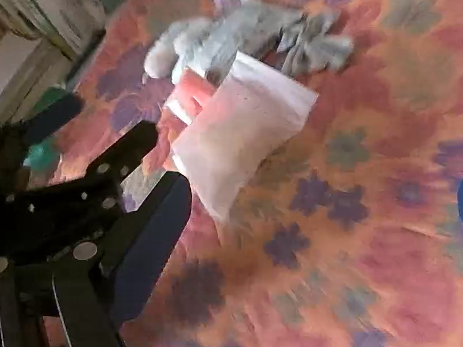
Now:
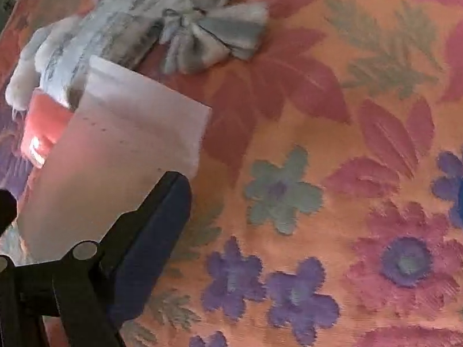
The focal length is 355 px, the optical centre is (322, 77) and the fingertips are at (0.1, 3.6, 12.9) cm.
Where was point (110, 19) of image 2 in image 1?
[240, 27]
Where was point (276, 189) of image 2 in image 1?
[345, 147]
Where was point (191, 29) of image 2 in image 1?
[302, 46]
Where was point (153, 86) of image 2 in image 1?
[280, 77]
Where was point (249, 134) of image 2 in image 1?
[333, 115]
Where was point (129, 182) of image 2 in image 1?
[258, 133]
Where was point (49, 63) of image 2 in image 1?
[189, 49]
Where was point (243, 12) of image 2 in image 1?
[338, 41]
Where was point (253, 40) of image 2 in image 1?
[342, 61]
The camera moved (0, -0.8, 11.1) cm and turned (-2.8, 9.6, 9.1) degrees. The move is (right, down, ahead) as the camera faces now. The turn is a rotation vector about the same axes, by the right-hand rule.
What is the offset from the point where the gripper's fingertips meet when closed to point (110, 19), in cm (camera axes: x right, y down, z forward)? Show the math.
Same point in image 1: (240, 27)
Lens distortion: too large to triangulate
Depth by eye ~ 20.4 cm
Right of the camera ~ -14.2 cm
Down from the camera ~ -3.9 cm
Offset = (right, down, depth) - fingertips = (-14.2, -3.9, 20.4) - (0.1, 3.6, 12.9) = (-14.3, -7.5, 7.5) cm
Would the fingertips close on that exact spot? no
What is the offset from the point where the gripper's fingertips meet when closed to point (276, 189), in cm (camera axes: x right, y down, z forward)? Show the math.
Same point in image 1: (345, 147)
Lens distortion: small
Without the rotation = (345, 147) rotated by (2.8, -9.6, -9.1) degrees = (295, 129)
Shift in y = 129 - 189 = -60 px
Pixels from centre = 129 - 77 = 52 px
Depth = (focal length * move down - pixels from centre * move ahead) / shift = (355 * (-0.8) - 52 * 11.1) / (-60) = (-284 - 577.2) / (-60) = -861.2 / (-60) = 14.4 cm
Right of the camera ~ -1.9 cm
Down from the camera ~ 4.7 cm
Offset = (right, down, depth) - fingertips = (-1.9, 4.7, 14.4) - (0.1, 3.6, 12.9) = (-2.0, 1.1, 1.5) cm
Would the fingertips close on that exact spot? maybe
